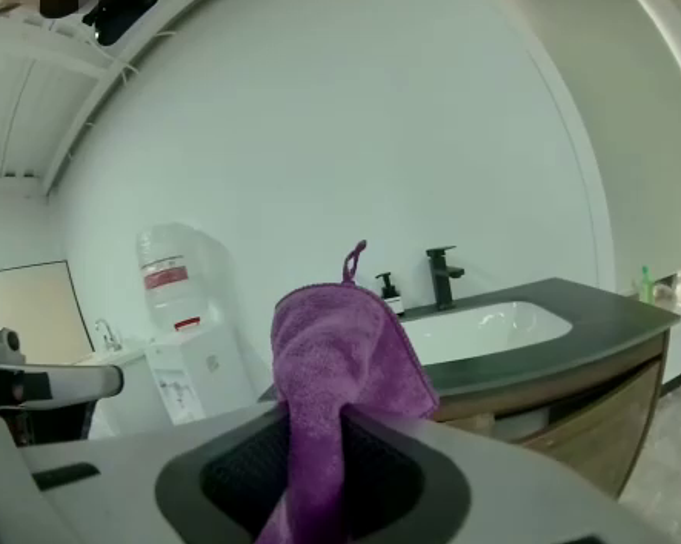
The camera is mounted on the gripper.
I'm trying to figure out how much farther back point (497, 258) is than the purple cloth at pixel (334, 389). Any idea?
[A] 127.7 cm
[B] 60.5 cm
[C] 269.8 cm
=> [B]
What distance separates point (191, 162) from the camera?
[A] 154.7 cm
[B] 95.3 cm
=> [B]
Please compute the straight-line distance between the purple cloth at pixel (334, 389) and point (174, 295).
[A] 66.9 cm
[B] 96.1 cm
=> [B]
